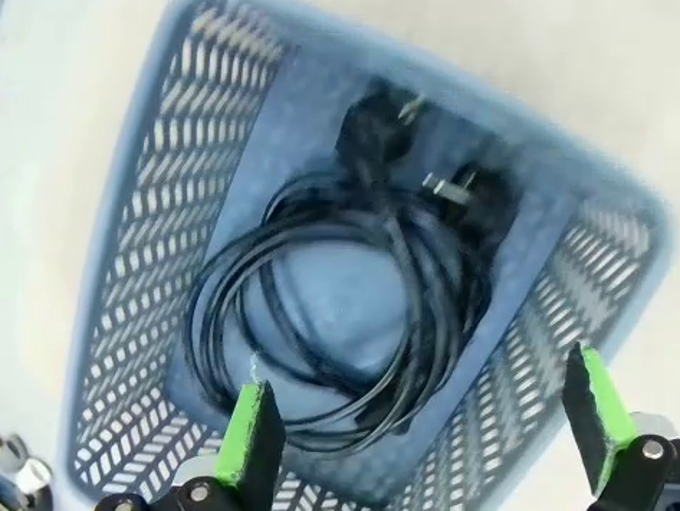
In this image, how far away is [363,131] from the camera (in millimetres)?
269

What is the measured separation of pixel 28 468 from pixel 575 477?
2.42 m

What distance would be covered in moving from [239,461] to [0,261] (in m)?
1.90

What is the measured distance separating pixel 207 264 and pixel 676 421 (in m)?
0.35

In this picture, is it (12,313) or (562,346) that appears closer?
(562,346)

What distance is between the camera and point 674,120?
0.26 meters

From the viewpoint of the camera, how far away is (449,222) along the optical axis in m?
0.29

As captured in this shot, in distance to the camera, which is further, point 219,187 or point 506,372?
point 219,187

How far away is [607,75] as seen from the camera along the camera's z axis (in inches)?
10.56

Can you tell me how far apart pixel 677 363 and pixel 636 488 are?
0.29 m

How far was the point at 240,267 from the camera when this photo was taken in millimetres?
324

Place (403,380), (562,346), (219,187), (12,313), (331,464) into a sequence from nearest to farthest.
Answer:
(562,346), (403,380), (219,187), (331,464), (12,313)

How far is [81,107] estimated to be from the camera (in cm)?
35.3

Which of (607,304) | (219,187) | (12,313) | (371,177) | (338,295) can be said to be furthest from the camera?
(12,313)

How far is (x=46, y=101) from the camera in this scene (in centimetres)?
137.6

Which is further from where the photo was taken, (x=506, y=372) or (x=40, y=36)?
(x=40, y=36)

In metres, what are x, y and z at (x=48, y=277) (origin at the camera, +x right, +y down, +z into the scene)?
(-0.253, 0.018, 0.404)

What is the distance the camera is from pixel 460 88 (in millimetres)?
181

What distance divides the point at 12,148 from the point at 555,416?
5.794 ft

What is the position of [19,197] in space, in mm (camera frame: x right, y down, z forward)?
(-1058, -192, 1493)

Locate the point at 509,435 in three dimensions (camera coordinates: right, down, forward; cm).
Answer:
(8.2, 8.7, 23.3)

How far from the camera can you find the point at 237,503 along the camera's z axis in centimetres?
9.4

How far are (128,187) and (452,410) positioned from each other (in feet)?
0.83
